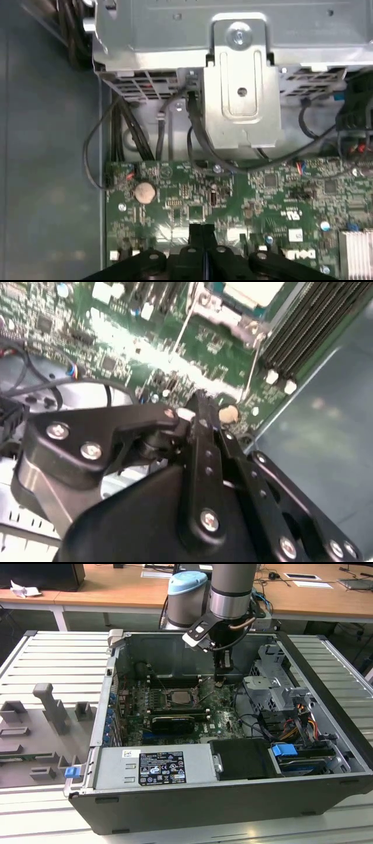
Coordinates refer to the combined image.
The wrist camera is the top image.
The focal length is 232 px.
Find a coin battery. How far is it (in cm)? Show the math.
Position in the image: (144, 191)
Endpoints: (137, 185), (152, 200)
Size in the image = √((152 - 137)² + (200 - 185)²) = 21 px
Actual size ≈ 2.1 cm
Depth = focal length × actual size / size in the image = 232 × 2.1 / 21 = 23.2 cm
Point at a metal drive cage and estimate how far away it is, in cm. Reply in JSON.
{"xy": [242, 87], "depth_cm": 14.9}
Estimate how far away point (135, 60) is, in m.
0.152
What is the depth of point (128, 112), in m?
0.236
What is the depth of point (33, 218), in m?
0.125
